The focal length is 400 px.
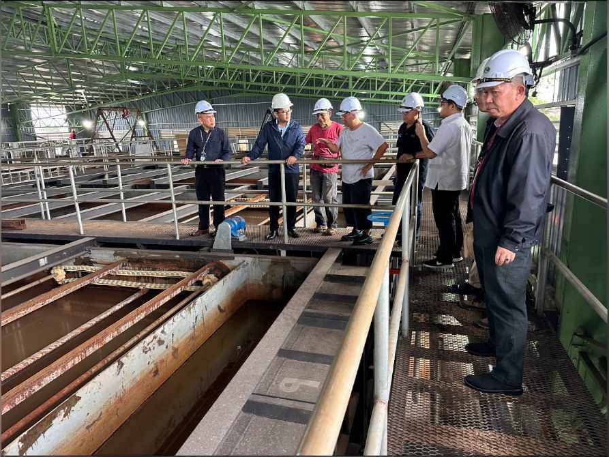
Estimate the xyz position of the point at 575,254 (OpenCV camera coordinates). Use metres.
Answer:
(2.25, 0.22, 3.29)

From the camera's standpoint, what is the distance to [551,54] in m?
5.01

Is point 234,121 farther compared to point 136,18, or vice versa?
point 234,121

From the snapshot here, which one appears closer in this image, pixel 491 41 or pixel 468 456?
pixel 468 456

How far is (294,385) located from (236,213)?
279 inches

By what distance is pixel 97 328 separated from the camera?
5.02 metres

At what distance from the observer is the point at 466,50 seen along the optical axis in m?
15.0

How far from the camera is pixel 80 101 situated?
110 feet

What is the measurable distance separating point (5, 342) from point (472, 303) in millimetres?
5188

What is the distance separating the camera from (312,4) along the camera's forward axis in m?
10.1

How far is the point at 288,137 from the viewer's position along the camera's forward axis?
17.3ft

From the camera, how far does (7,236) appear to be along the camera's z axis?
22.7ft

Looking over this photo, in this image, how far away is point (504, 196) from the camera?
2.14 meters

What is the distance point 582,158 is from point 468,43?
1229 centimetres

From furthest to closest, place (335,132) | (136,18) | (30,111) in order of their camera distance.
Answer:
(30,111) > (136,18) > (335,132)

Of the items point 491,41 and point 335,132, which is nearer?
point 335,132

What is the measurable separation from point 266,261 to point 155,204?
6.60 meters

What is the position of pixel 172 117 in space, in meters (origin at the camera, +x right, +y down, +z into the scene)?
(-12.74, -10.68, 38.38)

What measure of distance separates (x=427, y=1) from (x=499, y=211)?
8335 mm

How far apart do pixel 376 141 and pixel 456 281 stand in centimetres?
187

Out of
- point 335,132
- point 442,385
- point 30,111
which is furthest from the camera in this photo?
point 30,111

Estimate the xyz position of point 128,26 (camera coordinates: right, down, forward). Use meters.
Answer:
(-6.55, -7.51, 14.86)

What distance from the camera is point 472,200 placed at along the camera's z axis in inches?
94.1
